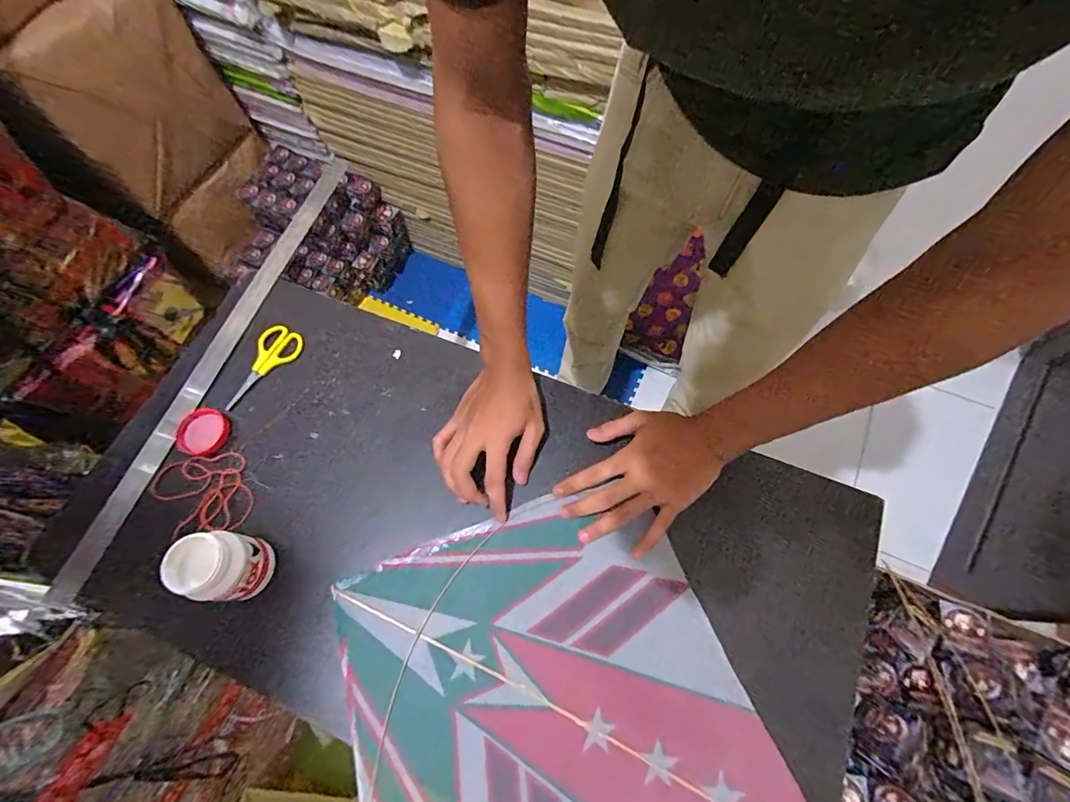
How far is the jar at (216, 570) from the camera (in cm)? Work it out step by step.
Edges: (159, 565), (275, 565)
Actual size ≈ 10.8 cm
Size in pixels = 275 − 159 = 116 px
Focal length ≈ 470 px
Depth = focal length × actual size / size in pixels = 470 × 10.8 / 116 = 43.8 cm
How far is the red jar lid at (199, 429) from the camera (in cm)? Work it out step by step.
Edges: (176, 432), (230, 432)
Actual size ≈ 6.1 cm
Size in pixels = 230 − 176 = 54 px
Depth = focal length × actual size / size in pixels = 470 × 6.1 / 54 = 53.1 cm
